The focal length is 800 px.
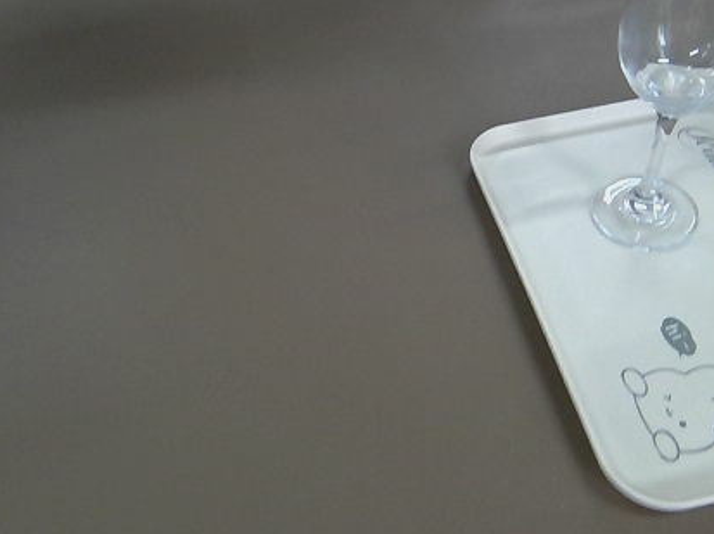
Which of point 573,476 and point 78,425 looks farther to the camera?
point 78,425

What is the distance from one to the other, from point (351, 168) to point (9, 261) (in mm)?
259

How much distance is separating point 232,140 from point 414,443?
0.998 feet

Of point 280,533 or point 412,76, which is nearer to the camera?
point 280,533

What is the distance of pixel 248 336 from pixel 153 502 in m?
0.118

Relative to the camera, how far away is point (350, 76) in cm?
68.4

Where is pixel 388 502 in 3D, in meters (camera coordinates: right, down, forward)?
(0.017, 0.126, 0.435)

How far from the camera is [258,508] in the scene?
17.21 inches

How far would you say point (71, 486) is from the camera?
45.5 cm

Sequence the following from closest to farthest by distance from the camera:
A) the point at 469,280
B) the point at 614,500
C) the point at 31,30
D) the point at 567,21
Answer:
the point at 614,500
the point at 469,280
the point at 567,21
the point at 31,30

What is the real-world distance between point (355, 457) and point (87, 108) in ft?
1.342

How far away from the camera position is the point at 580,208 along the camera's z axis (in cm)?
56.1

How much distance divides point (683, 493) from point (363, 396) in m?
0.180

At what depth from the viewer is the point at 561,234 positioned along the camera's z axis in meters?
0.547

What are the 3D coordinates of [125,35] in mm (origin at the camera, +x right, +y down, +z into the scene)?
(-222, -222, 756)

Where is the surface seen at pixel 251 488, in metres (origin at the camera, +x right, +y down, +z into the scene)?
(-0.058, 0.122, 0.446)

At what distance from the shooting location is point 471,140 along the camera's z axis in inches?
24.34

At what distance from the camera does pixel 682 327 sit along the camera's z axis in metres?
0.490

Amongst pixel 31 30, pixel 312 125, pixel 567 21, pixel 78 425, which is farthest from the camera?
pixel 31 30

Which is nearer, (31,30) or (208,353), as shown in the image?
(208,353)

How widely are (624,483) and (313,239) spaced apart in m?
0.257

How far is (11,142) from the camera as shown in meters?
0.663

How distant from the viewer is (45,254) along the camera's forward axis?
0.574 m
